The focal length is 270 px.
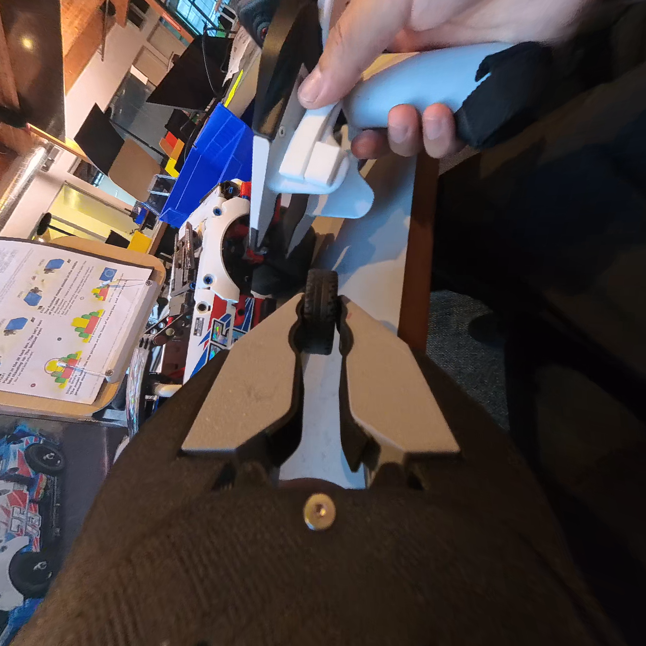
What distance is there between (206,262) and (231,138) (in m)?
0.541

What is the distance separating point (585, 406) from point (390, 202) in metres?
0.217

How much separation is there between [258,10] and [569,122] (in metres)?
0.235

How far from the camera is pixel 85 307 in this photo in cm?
53.4

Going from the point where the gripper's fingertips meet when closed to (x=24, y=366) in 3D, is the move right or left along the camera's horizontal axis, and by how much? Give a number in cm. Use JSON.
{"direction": "left", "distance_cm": 52.8}

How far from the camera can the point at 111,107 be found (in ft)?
16.148

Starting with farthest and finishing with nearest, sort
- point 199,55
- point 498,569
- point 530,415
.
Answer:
point 199,55, point 530,415, point 498,569

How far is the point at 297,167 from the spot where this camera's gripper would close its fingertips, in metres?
0.073

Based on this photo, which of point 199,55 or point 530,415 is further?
point 199,55

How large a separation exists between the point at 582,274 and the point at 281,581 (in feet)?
0.807

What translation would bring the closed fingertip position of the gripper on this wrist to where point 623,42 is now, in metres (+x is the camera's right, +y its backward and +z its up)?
(0.436, -0.241, 0.392)

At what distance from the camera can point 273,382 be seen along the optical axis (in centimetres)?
8.2

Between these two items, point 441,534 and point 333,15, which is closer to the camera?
point 441,534

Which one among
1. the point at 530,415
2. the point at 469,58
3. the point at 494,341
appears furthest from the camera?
the point at 494,341

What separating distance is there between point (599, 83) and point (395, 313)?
1.985 feet

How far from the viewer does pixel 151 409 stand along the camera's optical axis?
0.166 meters

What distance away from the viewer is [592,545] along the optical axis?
15.8cm

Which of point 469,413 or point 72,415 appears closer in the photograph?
point 469,413

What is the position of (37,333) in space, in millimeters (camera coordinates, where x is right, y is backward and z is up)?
(-528, -502, -19)

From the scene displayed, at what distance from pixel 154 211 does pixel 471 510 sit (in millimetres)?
2373

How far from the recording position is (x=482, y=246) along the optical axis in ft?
0.834

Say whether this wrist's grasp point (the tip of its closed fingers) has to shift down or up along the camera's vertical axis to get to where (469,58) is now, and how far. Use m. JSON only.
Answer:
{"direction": "up", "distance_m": 0.106}

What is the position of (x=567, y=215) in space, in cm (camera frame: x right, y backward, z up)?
(17.4, -19.3, 7.7)

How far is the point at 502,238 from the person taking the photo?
9.27 inches

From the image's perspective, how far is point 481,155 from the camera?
26.9cm

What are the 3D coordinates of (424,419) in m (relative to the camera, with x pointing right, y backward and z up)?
(0.026, -0.071, -0.025)

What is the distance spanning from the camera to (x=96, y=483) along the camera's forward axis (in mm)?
427
